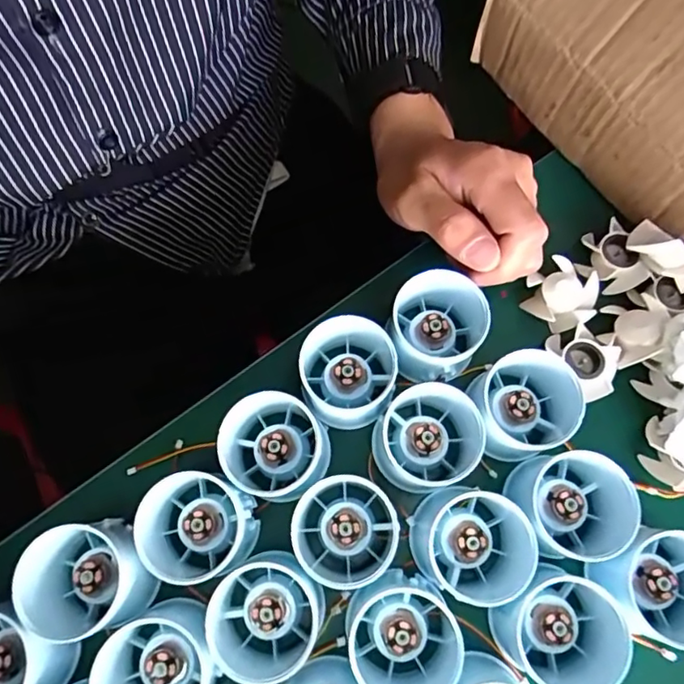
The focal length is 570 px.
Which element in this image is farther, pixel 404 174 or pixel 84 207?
pixel 84 207

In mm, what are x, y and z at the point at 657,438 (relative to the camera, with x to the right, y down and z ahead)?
(181, 55, 326)

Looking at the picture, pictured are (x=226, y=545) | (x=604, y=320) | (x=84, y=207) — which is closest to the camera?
(x=226, y=545)

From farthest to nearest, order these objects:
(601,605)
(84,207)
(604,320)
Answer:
(84,207), (604,320), (601,605)

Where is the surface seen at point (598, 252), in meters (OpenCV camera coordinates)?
(0.159, -0.055, 0.353)

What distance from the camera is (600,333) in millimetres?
343

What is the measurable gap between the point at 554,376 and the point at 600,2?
0.21m

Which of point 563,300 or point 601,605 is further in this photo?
point 563,300

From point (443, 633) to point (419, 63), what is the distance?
341mm

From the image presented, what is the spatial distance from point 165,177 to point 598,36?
0.33 m

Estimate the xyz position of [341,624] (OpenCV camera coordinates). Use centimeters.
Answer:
(0.0, 15.0, 30.3)

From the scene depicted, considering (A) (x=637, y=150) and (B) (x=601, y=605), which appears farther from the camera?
(A) (x=637, y=150)

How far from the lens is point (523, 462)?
1.075 ft

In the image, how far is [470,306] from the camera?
0.32 meters

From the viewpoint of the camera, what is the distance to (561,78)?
0.35m

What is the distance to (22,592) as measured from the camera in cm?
26.6

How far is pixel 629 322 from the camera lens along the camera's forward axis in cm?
33.5

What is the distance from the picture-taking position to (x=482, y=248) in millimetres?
292

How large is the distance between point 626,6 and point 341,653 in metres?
0.39

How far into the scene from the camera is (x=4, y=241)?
0.50 meters

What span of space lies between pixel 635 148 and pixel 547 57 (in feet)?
0.26

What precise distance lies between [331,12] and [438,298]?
23.0cm

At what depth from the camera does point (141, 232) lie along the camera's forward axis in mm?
494
